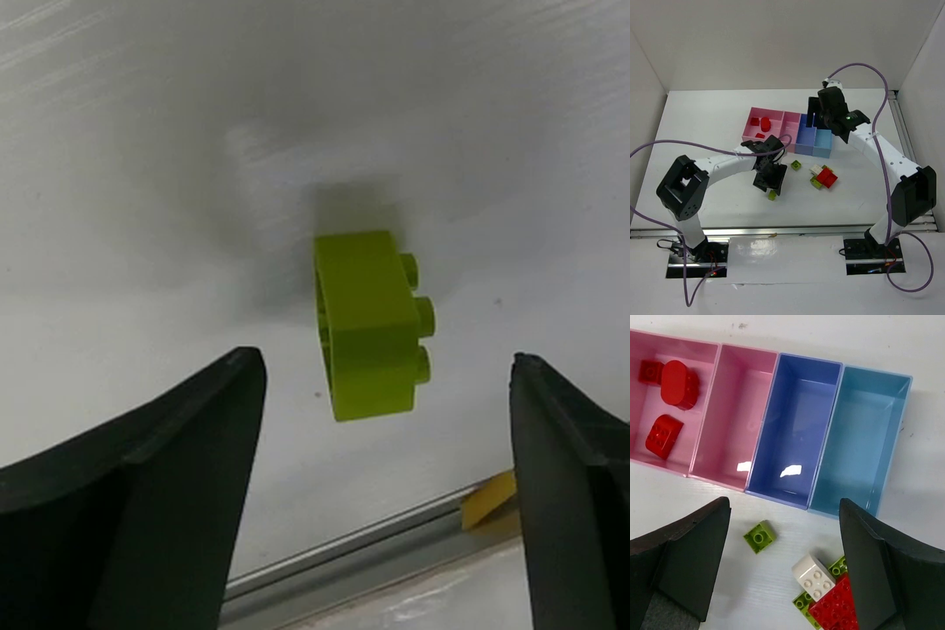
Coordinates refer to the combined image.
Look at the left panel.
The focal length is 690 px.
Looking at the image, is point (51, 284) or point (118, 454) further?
point (51, 284)

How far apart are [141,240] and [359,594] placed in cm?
19.5

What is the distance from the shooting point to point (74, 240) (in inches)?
6.19

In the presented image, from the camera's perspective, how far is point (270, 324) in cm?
18.2

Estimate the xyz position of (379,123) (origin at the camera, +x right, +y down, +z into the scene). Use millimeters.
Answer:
(14, -41, 145)

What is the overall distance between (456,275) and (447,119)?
46mm

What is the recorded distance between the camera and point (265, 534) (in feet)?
0.831

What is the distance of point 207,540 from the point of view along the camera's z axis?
117 millimetres

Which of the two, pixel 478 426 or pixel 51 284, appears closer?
pixel 51 284

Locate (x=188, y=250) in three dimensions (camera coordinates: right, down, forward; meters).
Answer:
(-0.029, -0.015, 0.163)

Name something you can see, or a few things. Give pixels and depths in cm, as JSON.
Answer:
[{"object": "lone yellow-green brick", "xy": [368, 322], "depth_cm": 14.5}]

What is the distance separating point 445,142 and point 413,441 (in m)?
0.112

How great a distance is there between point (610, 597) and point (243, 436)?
0.082 meters

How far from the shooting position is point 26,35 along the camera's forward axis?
0.126 m

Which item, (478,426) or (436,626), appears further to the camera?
(436,626)

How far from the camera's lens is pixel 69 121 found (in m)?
0.138

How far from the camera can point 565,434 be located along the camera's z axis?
0.093 metres

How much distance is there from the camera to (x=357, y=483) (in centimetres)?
23.9
